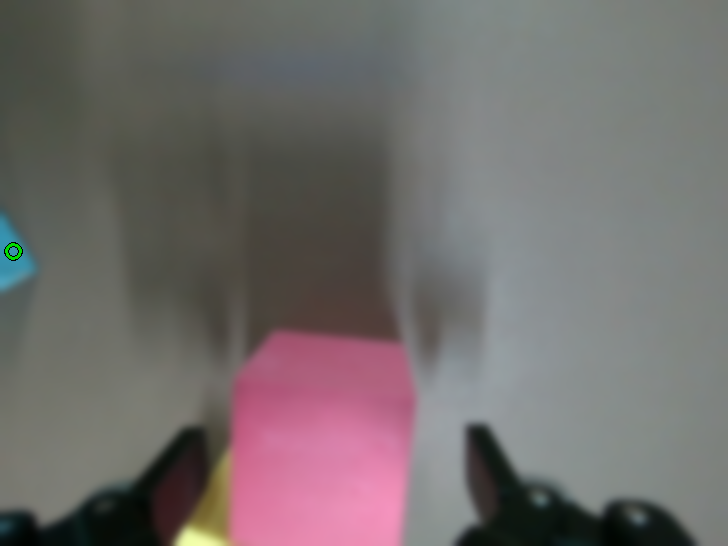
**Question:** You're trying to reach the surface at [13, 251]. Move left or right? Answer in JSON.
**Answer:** {"estimate": "left"}

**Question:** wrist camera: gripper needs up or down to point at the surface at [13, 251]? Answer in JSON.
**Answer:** {"estimate": "up"}

